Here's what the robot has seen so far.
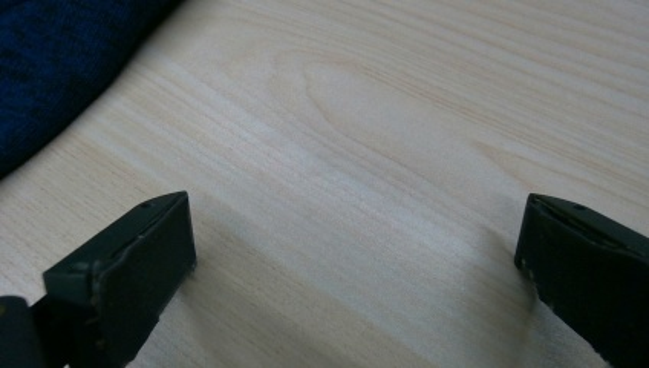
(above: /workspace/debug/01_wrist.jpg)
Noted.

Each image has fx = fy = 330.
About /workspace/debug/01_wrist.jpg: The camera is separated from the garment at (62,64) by 122 mm.
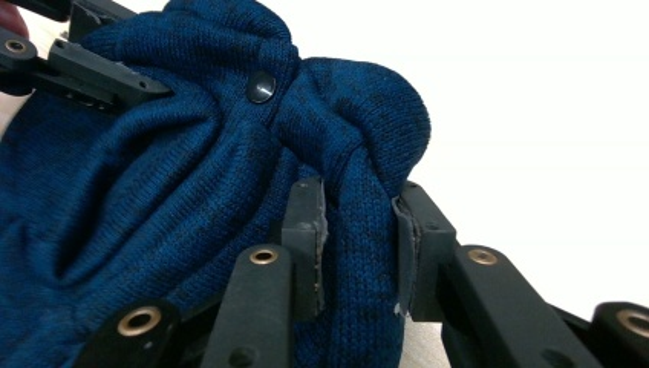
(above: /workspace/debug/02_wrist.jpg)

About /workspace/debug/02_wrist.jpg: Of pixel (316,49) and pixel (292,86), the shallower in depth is pixel (292,86).
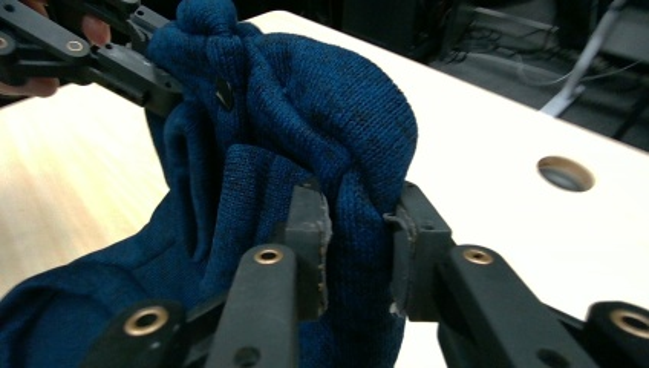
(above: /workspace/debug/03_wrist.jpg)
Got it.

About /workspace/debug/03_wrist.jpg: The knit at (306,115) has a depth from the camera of 95 mm.
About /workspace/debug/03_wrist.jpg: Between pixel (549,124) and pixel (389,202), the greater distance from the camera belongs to pixel (549,124).
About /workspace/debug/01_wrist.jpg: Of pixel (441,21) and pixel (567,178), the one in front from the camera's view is pixel (567,178).
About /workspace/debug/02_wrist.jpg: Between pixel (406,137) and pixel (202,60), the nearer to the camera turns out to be pixel (406,137).
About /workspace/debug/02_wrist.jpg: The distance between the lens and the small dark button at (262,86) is 110 mm.
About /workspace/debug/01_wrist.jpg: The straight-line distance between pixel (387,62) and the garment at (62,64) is 124 mm.
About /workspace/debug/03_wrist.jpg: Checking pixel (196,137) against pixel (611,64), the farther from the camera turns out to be pixel (611,64).
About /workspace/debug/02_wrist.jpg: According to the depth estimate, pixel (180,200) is 100 mm from the camera.
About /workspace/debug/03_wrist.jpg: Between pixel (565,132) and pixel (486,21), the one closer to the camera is pixel (565,132).
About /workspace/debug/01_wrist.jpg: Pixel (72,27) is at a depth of 124 mm.
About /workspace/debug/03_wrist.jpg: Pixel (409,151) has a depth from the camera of 92 mm.
